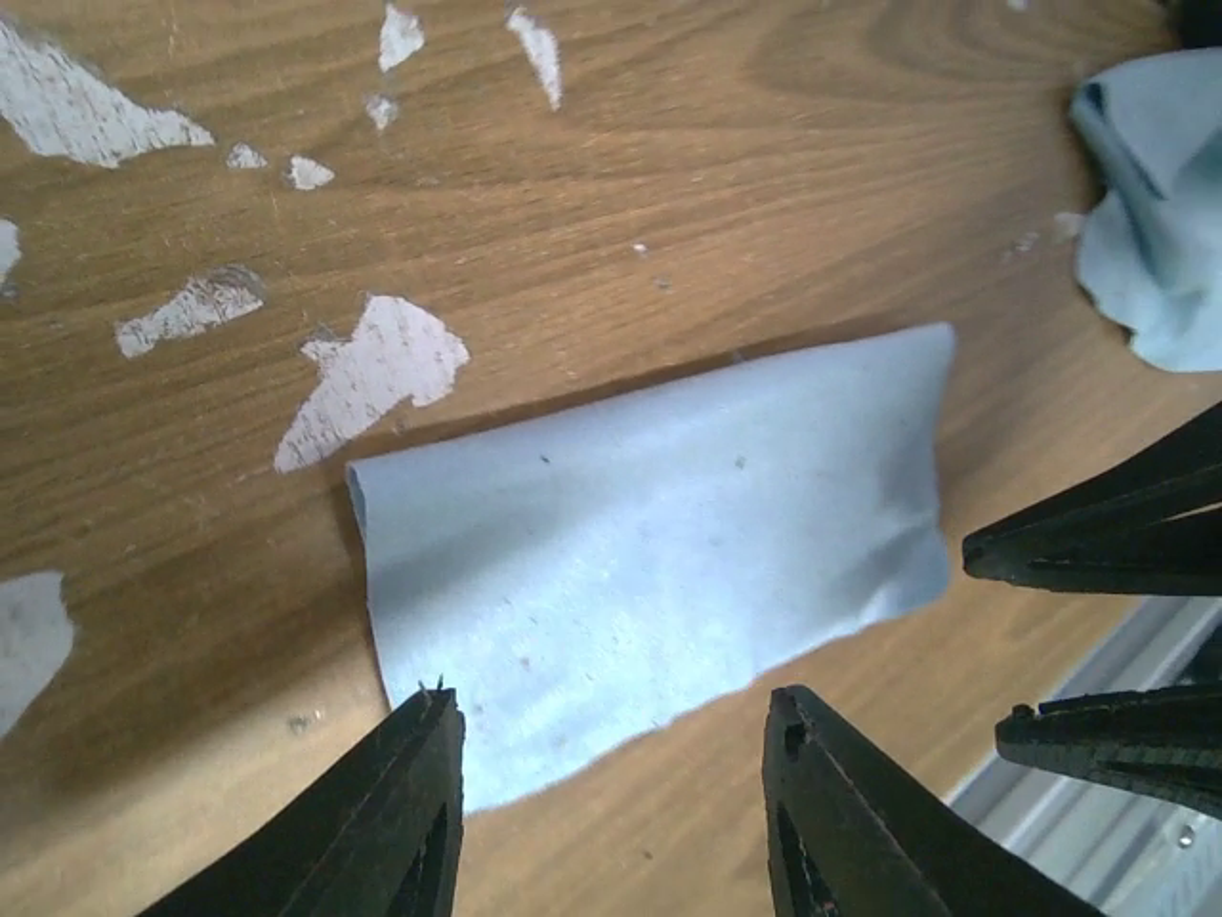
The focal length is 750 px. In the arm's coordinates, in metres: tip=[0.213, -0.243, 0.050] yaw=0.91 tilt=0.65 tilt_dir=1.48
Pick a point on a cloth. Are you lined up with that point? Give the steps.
Cloth: pixel (600, 564)
Going straight down, the gripper lands at: (483, 643)
Offset right in the picture ≈ 0.023 m
Offset up in the picture ≈ 0.011 m
Picture right, in the arm's axes = (cos(yaw), sin(yaw)) = (cos(0.91), sin(0.91)) = (0.614, 0.790)
Picture up, in the arm's axes = (-sin(yaw), cos(yaw)) = (-0.790, 0.614)
Move = offset right * picture right + offset up * picture up = 0.023 * (0.614, 0.790) + 0.011 * (-0.790, 0.614) = (0.005, 0.025) m
Target = tip + move = (0.213, -0.243) + (0.005, 0.025) = (0.218, -0.218) m
Distance to move = sqrt(0.005^2 + 0.025^2) = 0.025 m
Lined up (within 0.02 m)? 0.025 >= 0.02, so no
